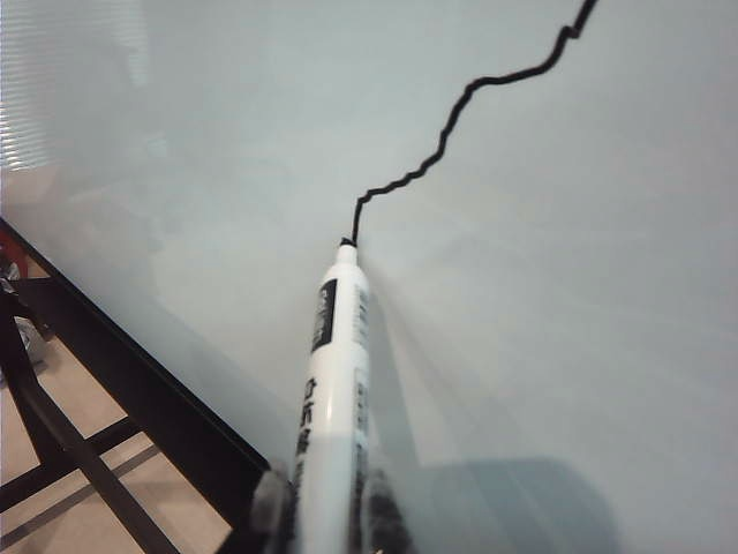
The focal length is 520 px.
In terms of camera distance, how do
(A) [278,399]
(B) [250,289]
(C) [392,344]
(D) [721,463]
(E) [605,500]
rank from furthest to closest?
(A) [278,399] > (B) [250,289] > (C) [392,344] > (E) [605,500] > (D) [721,463]

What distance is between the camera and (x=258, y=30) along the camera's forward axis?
0.17 meters

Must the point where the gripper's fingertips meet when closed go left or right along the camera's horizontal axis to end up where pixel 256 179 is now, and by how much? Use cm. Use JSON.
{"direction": "left", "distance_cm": 3.9}

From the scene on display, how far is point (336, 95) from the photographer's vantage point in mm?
163

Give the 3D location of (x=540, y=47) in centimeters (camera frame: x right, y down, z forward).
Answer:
(3.6, -5.0, 11.6)

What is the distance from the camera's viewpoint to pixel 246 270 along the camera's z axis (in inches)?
9.56

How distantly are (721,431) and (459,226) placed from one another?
8.0 centimetres

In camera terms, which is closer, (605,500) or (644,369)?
(644,369)

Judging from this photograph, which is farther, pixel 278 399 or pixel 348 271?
pixel 278 399

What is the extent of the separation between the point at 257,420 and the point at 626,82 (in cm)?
25.7

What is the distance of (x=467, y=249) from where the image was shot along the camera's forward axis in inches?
5.94

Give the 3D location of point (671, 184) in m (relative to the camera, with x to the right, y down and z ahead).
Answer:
(0.061, -0.019, 0.109)

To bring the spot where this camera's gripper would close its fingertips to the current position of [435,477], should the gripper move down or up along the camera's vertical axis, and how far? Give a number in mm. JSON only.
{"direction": "down", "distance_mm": 41}

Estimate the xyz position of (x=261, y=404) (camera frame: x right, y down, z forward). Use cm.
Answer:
(-6.3, 7.1, 28.8)

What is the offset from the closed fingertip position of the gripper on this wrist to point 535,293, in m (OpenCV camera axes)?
(0.052, -0.032, 0.045)

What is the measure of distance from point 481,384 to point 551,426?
2.4 cm

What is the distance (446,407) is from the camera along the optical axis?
18.4cm

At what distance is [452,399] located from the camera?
180mm

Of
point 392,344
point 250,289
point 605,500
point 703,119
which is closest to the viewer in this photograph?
point 703,119

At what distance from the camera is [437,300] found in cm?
16.7

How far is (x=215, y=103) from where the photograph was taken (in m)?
0.21

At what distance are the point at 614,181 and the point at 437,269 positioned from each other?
0.195 feet

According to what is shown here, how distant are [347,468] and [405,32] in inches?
4.24

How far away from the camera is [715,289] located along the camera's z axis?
0.11m

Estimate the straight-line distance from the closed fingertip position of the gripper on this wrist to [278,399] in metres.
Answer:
0.18

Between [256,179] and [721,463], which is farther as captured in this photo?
[256,179]
